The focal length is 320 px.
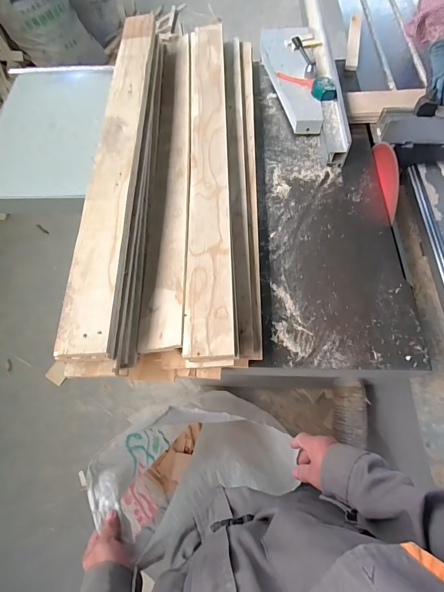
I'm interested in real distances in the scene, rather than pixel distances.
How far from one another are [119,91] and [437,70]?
866mm

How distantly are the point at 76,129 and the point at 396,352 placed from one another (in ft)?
3.956

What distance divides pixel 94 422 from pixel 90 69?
143.7 centimetres

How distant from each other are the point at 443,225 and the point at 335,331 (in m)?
0.511

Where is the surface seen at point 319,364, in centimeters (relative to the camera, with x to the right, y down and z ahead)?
(19.4, 13.7, 63.1)

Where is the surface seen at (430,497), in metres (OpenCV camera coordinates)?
(0.256, 0.246, 0.387)

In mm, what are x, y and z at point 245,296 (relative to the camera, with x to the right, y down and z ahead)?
(49, 1, 650)

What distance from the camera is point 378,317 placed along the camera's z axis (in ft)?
2.192

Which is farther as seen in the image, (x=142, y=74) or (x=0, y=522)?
(x=0, y=522)

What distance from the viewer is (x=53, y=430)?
1.424m

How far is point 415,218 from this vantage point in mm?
951

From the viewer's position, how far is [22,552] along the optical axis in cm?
124.2

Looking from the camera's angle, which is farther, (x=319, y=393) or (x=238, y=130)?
(x=319, y=393)

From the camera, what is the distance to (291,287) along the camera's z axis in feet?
2.326

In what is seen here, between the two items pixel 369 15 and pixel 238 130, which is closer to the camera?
pixel 238 130

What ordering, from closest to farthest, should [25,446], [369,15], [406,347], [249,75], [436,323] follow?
[406,347], [436,323], [249,75], [369,15], [25,446]

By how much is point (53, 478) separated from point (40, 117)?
1.432 metres

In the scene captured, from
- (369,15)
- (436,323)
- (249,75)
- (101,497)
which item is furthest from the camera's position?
(369,15)

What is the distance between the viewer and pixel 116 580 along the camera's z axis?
44.8 cm

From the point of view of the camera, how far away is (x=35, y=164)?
992 millimetres

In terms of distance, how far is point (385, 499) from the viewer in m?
0.408

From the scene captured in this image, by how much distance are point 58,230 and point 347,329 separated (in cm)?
181.2

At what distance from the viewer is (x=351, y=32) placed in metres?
1.134
